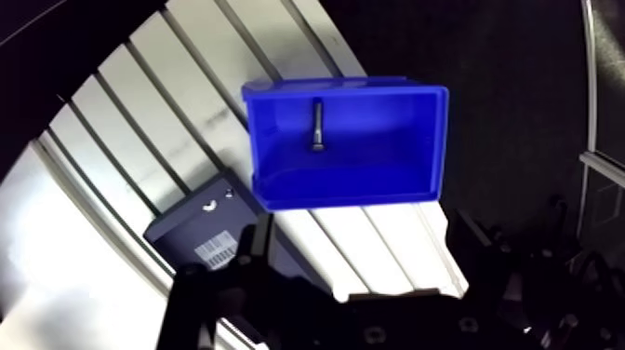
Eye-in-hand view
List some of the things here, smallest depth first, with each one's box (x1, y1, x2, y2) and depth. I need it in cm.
metal bolt: [312, 101, 325, 151]; 34.3 cm
blue plastic bin: [243, 77, 448, 210]; 35.0 cm
dark gray box: [143, 169, 329, 292]; 38.7 cm

